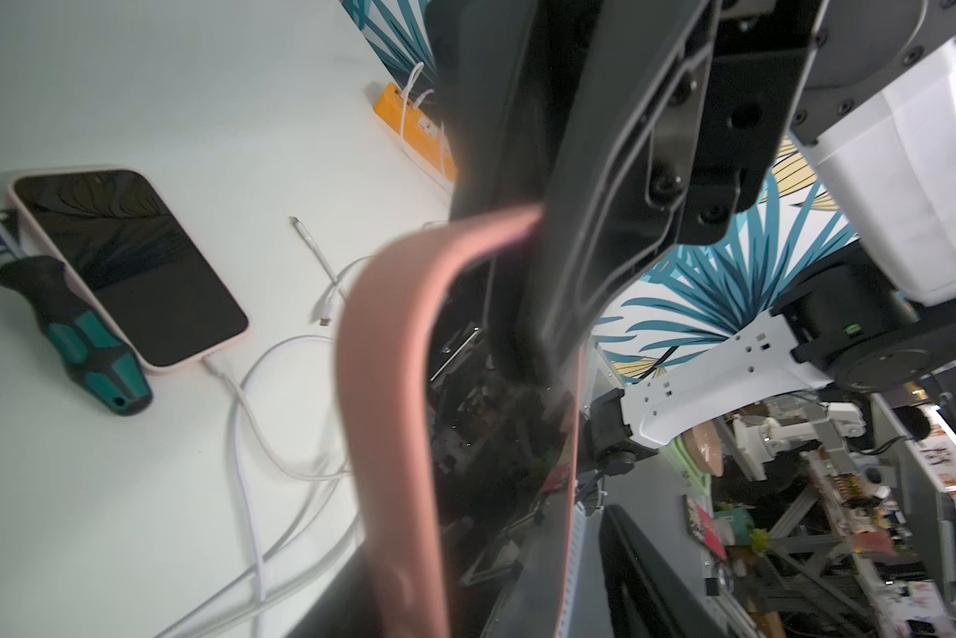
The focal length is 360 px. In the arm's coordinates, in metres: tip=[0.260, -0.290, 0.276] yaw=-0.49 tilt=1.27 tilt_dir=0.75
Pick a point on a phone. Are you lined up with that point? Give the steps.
Phone: pixel (97, 218)
Where the gripper would land if it went straight down: (227, 575)
Offset right in the picture: about -0.162 m
Offset up in the picture: about 0.193 m
Picture right, in the arm's axes = (cos(yaw), sin(yaw)) = (cos(-0.49), sin(-0.49)) = (0.882, -0.471)
Picture up, in the arm's axes = (-sin(yaw), cos(yaw)) = (0.471, 0.882)
Move = offset right * picture right + offset up * picture up = -0.162 * (0.882, -0.471) + 0.193 * (0.471, 0.882) = (-0.052, 0.247) m
Goal = tip + move = (0.260, -0.290) + (-0.052, 0.247) = (0.208, -0.043) m
Distance to move = sqrt((-0.052)^2 + 0.247^2) = 0.252 m
Lined up (within 0.02 m)? 0.252 >= 0.02, so no
